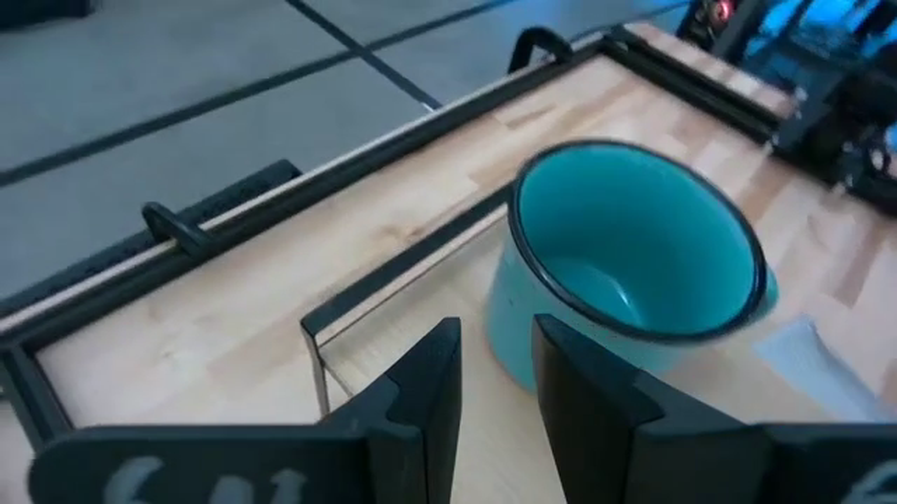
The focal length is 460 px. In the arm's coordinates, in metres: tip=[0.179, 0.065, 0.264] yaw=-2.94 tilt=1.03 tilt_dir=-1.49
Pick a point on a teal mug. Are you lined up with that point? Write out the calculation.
Teal mug: pixel (634, 259)
Where the gripper would land if lowered vertically: below the picture
Offset right in the picture ≈ 0.107 m
Offset up in the picture ≈ 0.102 m
Picture right, in the arm's axes = (cos(yaw), sin(yaw)) = (cos(-2.94), sin(-2.94)) = (-0.980, -0.200)
Picture up, in the arm's axes = (-sin(yaw), cos(yaw)) = (0.200, -0.980)
Move = offset right · picture right + offset up · picture up = 0.107 · (-0.980, -0.200) + 0.102 · (0.200, -0.980) = (-0.084, -0.121) m
New position = tip + move = (0.179, 0.065) + (-0.084, -0.121) = (0.095, -0.056) m
Distance to move = √((-0.084)² + (-0.121)²) = 0.147 m
Lined up (within 0.02 m)? 0.147 ≥ 0.02, so no
